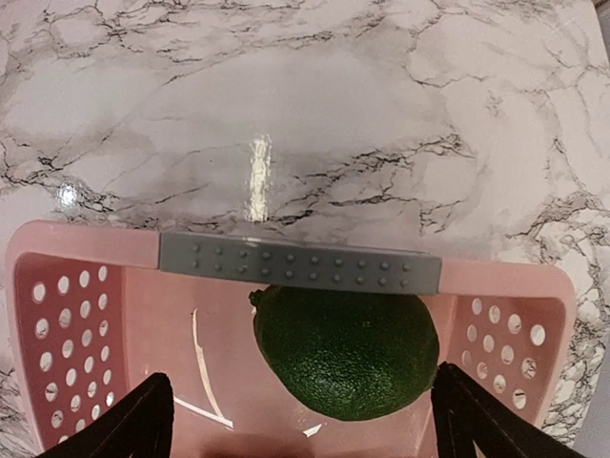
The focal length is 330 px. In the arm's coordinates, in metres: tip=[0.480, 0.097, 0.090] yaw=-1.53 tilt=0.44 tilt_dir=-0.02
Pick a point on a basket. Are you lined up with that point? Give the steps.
Basket: at (112, 307)
Where the gripper would land: (298, 364)
Error right in the image ~ -0.099 m
Error up in the image ~ 0.009 m
Image right, in the arm's axes = (cos(yaw), sin(yaw)) = (cos(-1.53), sin(-1.53)) = (0.041, -0.999)
Image up, in the arm's axes = (-sin(yaw), cos(yaw)) = (0.999, 0.041)
Move = error right * image right + error up * image up = -0.099 * (0.041, -0.999) + 0.009 * (0.999, 0.041) = (0.005, 0.099) m
Goal = tip + move = (0.480, 0.097) + (0.005, 0.099) = (0.485, 0.196) m
Distance to move = sqrt(0.005**2 + 0.099**2) = 0.099 m
Lined up (within 0.02 m)? 0.099 >= 0.02, so no
